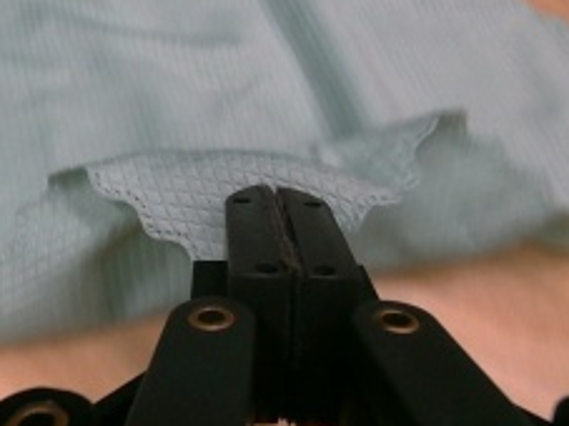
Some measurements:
The cloth near (111,53) lies at roughly 7.4 inches from the camera.
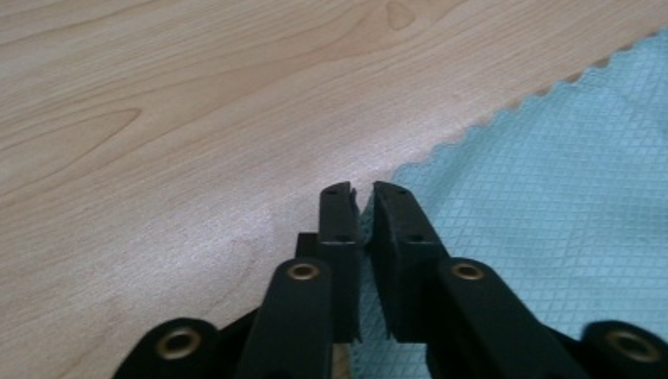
The teal cloth near (560,185) lies at roughly 4.1 inches from the camera.
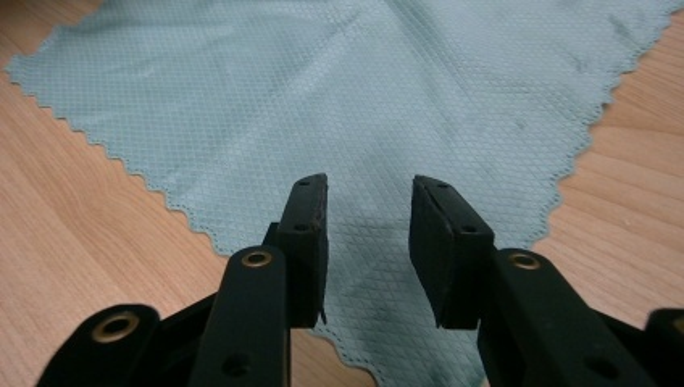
The cloth near (323,89) lies at roughly 6.1 inches from the camera.
